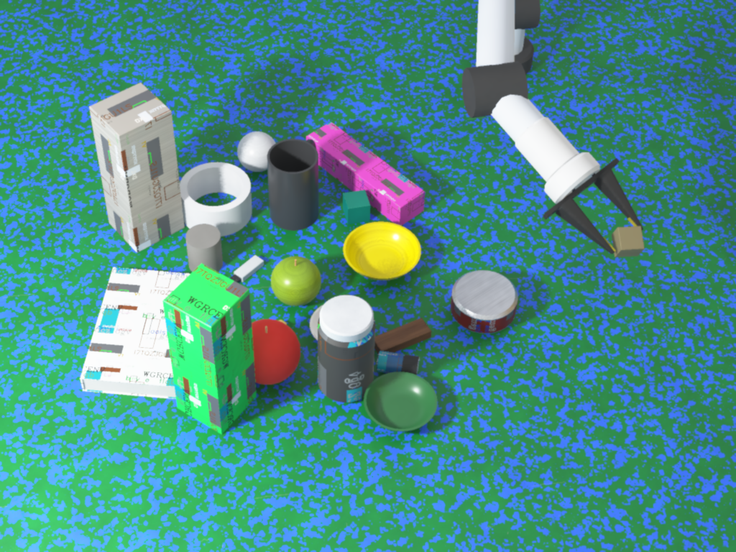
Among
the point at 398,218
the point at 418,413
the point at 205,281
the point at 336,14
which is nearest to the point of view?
the point at 205,281

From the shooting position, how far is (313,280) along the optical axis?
1.708m

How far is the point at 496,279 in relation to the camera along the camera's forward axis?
1.734m

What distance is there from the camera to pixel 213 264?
5.777 feet

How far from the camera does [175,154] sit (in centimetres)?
172.8

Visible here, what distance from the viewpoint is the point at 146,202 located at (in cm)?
174.9

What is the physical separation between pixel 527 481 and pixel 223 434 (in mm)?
365

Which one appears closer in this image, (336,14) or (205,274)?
(205,274)

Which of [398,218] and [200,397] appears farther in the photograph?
[398,218]

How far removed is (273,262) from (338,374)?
0.844ft

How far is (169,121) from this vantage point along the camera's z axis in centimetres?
168.6

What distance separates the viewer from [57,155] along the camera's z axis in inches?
75.68

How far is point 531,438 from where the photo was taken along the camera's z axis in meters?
1.610

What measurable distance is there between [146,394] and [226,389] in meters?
0.134

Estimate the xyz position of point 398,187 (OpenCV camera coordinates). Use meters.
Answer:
(0.042, -0.122, 1.839)

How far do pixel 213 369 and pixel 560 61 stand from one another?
34.25 inches

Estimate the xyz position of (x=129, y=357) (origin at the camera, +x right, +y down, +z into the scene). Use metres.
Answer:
(-0.293, 0.100, 1.647)
